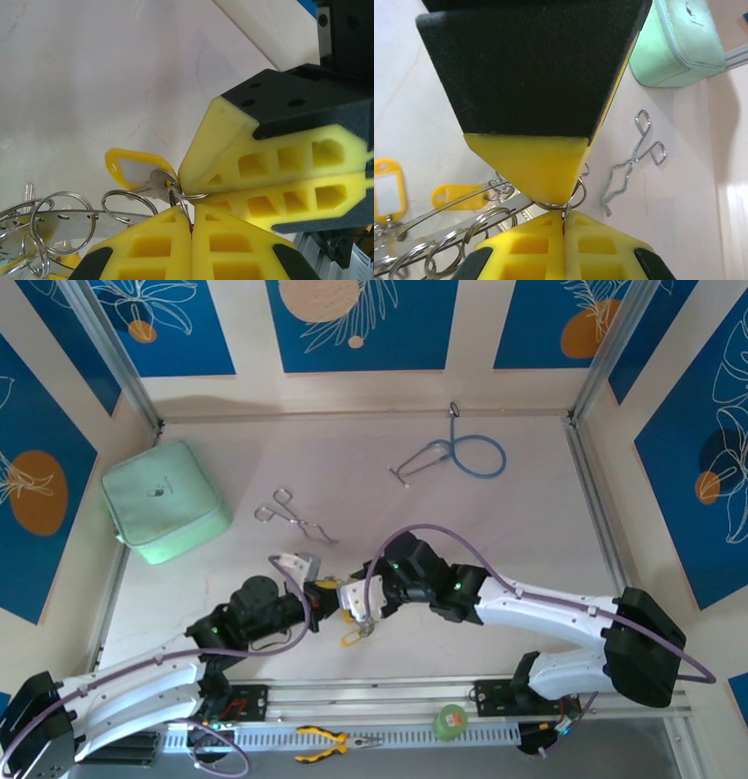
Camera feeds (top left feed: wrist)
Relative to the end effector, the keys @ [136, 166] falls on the left.
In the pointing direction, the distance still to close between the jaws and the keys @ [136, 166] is 2.5cm.
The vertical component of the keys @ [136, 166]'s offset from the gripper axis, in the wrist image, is 0.5cm up.
